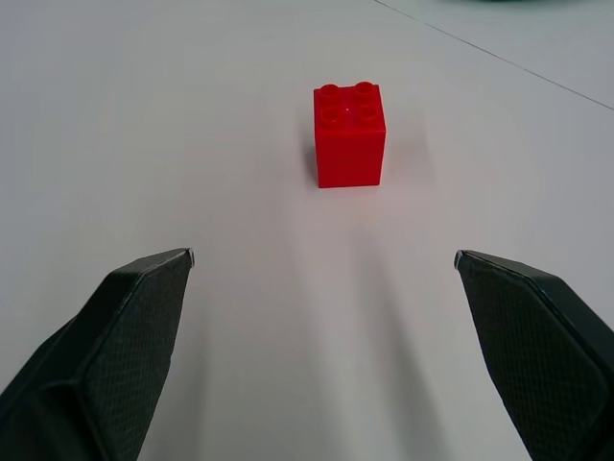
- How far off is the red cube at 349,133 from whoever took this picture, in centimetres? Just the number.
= 16.2
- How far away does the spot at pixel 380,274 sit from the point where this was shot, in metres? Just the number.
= 0.161
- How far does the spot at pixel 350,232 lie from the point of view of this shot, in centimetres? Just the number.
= 17.5
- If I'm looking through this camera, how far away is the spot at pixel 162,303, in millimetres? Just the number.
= 80
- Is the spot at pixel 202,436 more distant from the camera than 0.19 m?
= no
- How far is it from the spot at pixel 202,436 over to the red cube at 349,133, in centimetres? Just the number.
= 12.7
